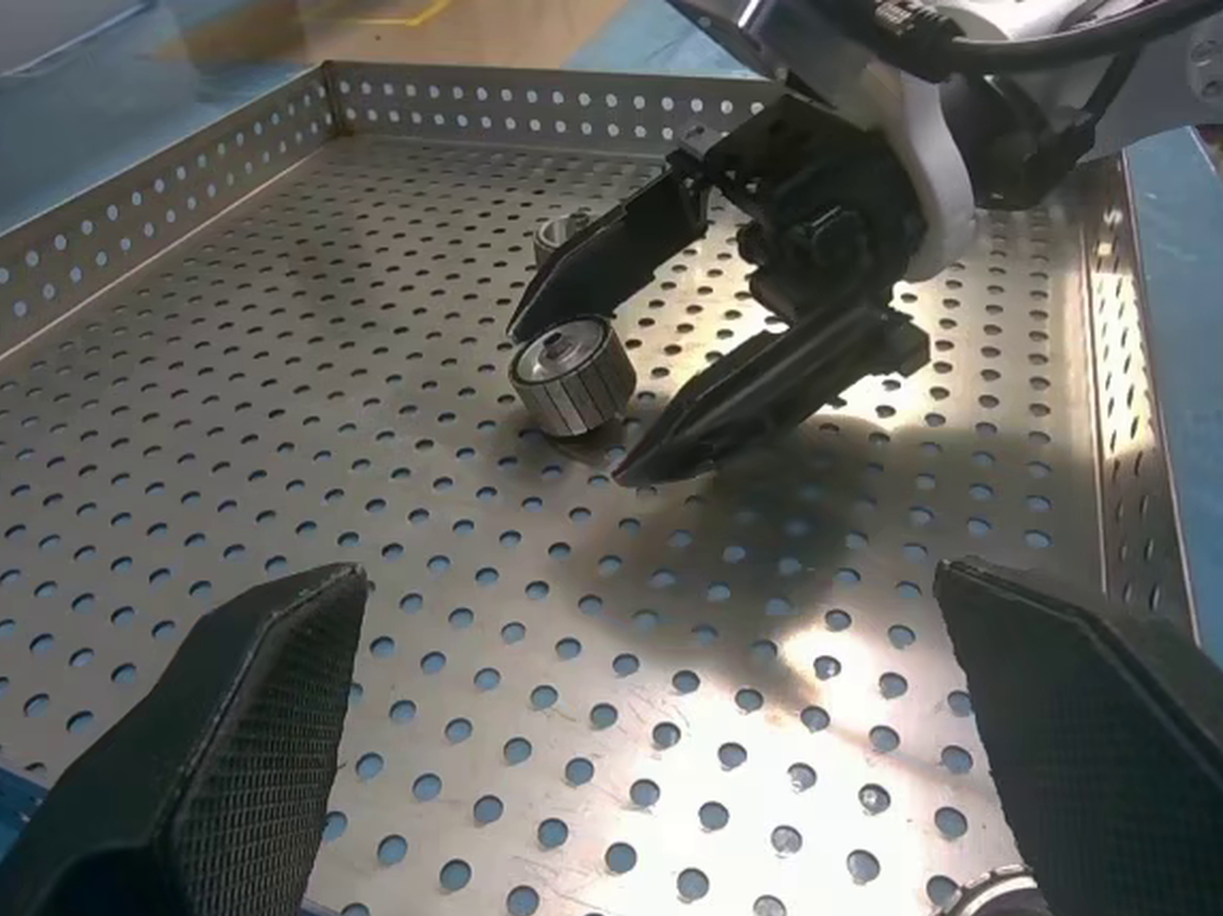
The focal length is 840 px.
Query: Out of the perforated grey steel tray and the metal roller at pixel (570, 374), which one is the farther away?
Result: The metal roller.
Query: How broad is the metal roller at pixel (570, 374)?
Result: 3.5 cm.
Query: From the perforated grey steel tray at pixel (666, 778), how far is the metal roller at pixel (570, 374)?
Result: 12.4 cm.
